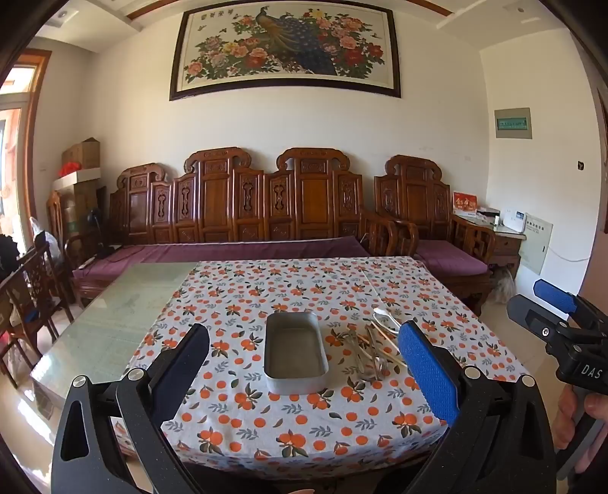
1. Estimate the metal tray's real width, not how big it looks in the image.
About 14 centimetres
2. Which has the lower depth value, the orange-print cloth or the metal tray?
The orange-print cloth
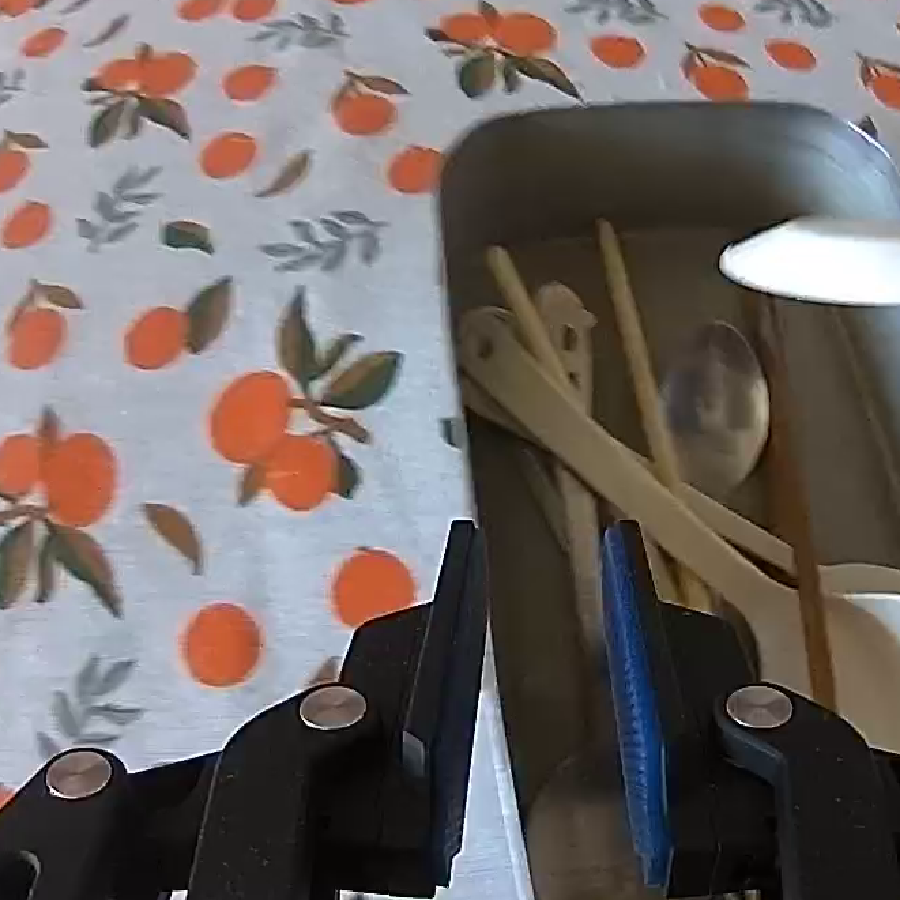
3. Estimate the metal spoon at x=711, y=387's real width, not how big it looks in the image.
About 3 centimetres
